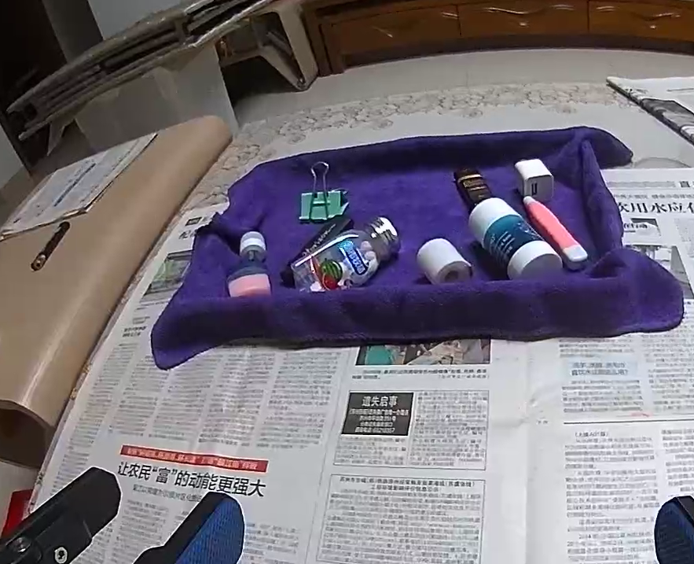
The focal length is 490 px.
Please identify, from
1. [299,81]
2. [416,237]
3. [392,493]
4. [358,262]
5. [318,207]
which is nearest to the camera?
[392,493]

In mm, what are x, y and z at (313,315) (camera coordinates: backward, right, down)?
(-327, -22, 22)

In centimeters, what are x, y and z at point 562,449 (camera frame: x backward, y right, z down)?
(-23.2, 11.5, 9.0)

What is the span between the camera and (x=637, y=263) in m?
0.262

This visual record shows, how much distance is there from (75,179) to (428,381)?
0.697 m

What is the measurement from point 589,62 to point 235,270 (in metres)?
1.902

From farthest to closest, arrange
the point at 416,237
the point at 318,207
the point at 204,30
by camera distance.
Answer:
the point at 204,30, the point at 318,207, the point at 416,237

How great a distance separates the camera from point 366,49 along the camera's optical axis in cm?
207.3

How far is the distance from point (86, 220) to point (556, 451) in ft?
1.903

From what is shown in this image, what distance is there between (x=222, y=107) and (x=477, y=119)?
1.474 metres

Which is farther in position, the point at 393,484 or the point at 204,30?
the point at 204,30

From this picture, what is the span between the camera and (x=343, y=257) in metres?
0.351

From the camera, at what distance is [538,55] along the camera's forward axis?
1.825m

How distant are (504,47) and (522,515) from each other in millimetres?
2173

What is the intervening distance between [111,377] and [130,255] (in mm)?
160

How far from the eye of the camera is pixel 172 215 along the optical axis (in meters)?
0.577

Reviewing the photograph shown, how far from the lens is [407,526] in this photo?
0.749 feet

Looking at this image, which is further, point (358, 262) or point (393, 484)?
point (358, 262)

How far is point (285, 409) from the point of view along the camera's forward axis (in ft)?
1.013

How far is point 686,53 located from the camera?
1660mm

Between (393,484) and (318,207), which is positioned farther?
(318,207)

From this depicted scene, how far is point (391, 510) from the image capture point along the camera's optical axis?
0.237 meters

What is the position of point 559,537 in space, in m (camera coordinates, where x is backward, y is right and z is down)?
(-0.198, 0.102, 0.125)
